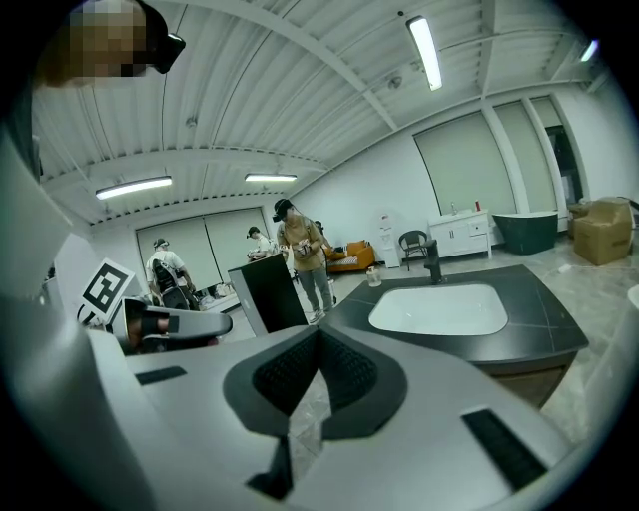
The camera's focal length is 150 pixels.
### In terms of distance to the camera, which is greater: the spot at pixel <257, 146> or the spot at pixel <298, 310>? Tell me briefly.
The spot at pixel <257, 146> is further away.

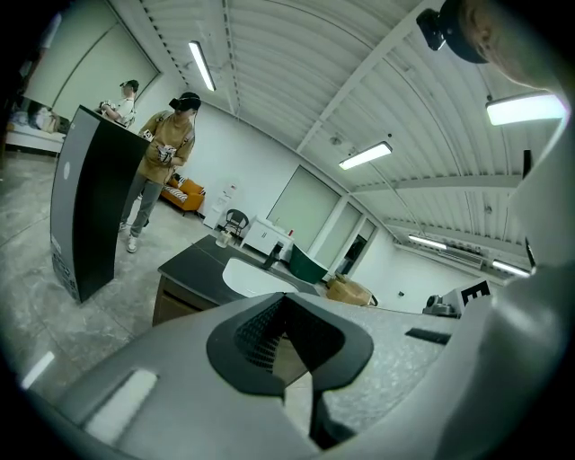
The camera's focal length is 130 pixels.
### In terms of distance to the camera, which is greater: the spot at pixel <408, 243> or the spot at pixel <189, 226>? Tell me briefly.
The spot at pixel <408, 243> is further away.

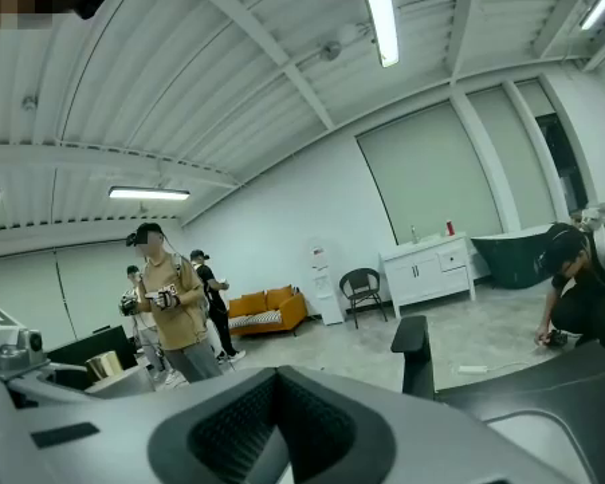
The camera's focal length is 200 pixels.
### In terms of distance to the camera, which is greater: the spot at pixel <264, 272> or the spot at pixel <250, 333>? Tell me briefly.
The spot at pixel <264, 272> is further away.

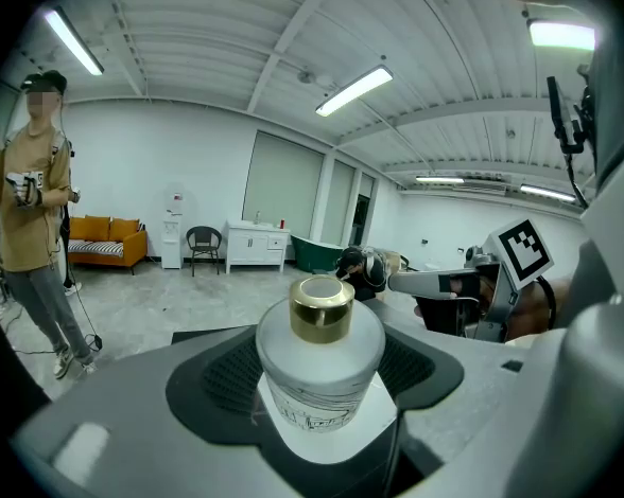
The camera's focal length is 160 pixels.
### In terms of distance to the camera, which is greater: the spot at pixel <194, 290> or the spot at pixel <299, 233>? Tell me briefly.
The spot at pixel <299, 233> is further away.

